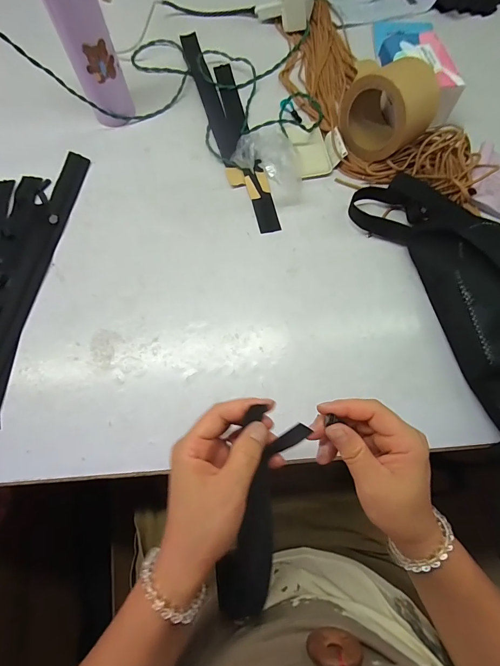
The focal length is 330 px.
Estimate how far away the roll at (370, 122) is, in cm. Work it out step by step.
Edge pixels: (387, 64), (387, 158)
Physical span ≈ 13.1 cm
Span in pixels = 158 - 64 = 94 px
Depth = focal length · physical span / span in pixels = 330 · 13.1 / 94 = 46.0 cm
